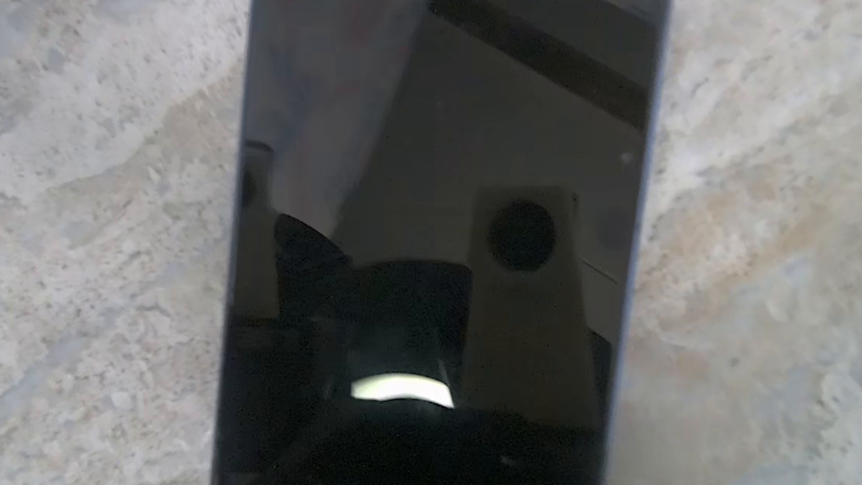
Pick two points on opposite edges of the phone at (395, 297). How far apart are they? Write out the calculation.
True span ≈ 6.9 cm
Endpoints: (230, 284), (626, 317)
Span in the image = √((626 − 230)² + (317 − 284)²) = 397 px
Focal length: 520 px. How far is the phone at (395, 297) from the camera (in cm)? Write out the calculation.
Distance = focal length × true span ÷ span in the image = 520 × 6.9 ÷ 397 = 9.0 cm
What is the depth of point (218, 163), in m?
0.103
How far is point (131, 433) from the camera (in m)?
0.107
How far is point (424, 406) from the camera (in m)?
0.093
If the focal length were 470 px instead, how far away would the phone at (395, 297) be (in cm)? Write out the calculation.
Distance = focal length × true span ÷ span in the image = 470 × 6.9 ÷ 397 = 8.2 cm
